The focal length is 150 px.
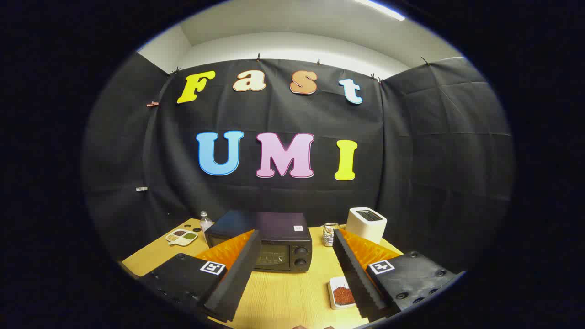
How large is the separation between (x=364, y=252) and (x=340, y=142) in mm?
964

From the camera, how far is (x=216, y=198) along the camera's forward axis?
839mm

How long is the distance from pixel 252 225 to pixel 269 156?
551mm

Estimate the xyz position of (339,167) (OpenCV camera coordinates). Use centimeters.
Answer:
(29.2, -2.4, 98.3)

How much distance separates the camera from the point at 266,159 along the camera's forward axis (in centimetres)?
89.6

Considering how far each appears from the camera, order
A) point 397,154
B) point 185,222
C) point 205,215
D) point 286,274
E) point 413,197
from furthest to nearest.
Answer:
point 397,154, point 413,197, point 185,222, point 205,215, point 286,274

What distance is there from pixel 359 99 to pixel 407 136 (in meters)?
0.496

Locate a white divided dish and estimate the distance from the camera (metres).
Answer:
[181, 236], 0.501 metres

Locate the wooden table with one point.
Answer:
(288, 293)

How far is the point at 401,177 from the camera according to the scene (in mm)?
904

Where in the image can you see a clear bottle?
[205,221]

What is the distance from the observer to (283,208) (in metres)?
0.924

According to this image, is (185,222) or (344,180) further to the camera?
(344,180)

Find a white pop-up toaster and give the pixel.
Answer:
[366,223]

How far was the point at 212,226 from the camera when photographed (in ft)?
1.308

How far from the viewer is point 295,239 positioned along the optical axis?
1.244 feet

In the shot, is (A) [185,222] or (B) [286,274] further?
(A) [185,222]

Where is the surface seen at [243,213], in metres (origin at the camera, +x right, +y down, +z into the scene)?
(-0.209, 0.194, 0.541)

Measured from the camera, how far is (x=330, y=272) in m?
0.404

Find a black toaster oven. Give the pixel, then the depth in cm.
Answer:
(270, 241), 36.9 cm

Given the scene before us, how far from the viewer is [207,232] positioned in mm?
364

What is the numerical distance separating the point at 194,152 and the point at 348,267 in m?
1.014
